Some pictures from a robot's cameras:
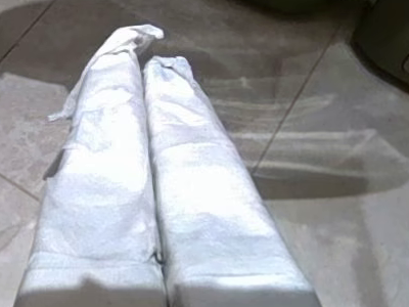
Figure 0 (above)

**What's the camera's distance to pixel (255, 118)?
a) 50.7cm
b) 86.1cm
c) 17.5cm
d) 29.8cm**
b

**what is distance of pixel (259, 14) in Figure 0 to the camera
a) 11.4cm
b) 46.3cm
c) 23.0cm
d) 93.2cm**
d

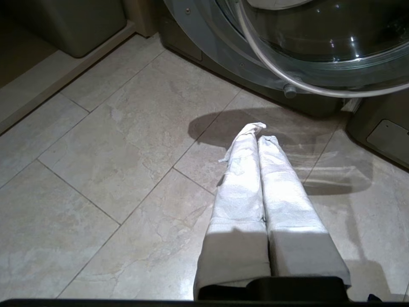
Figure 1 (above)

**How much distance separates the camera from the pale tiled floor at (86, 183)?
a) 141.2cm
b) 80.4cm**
b

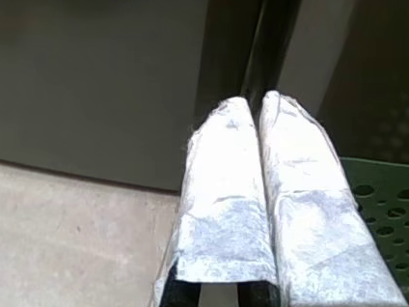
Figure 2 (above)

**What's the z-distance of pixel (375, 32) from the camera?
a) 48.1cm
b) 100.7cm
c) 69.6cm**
a

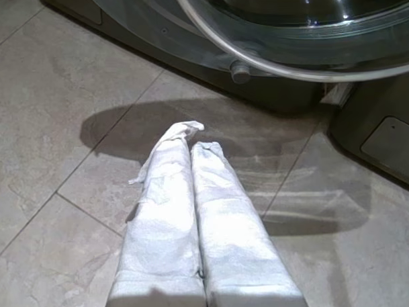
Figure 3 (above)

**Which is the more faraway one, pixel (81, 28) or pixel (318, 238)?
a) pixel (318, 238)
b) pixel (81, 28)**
b

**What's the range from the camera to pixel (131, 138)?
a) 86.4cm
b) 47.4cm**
a

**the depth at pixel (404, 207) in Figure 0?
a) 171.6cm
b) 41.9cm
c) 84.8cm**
c

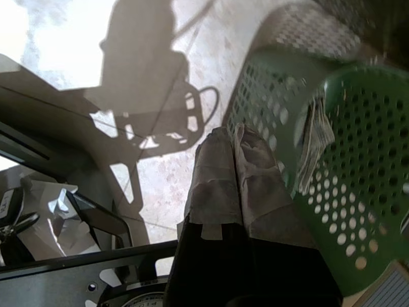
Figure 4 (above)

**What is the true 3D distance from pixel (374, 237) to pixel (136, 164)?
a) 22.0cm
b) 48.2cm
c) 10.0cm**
b

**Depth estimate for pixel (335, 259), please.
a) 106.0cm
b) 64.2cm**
b

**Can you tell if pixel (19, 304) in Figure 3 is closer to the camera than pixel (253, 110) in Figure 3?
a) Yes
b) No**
a

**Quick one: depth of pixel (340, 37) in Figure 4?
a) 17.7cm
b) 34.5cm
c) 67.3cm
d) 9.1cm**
c

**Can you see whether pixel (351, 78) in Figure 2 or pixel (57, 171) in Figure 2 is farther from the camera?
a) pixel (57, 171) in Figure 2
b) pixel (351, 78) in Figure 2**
a

